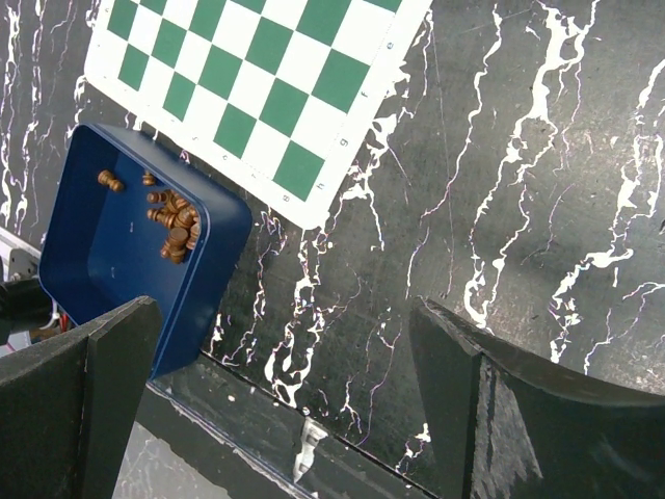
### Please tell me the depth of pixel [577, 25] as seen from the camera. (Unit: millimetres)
268 millimetres

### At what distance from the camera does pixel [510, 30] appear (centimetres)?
28.4 centimetres

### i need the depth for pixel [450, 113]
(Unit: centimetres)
30.4 centimetres

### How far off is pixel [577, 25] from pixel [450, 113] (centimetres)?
8.3 centimetres

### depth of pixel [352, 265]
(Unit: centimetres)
34.6 centimetres

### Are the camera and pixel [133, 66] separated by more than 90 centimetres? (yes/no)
no

